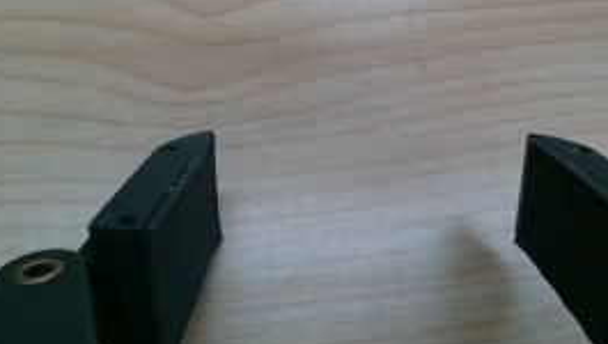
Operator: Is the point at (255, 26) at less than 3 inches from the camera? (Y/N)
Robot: N
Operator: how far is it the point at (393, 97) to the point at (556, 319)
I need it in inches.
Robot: 2.5 inches
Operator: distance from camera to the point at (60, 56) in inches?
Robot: 5.0 inches
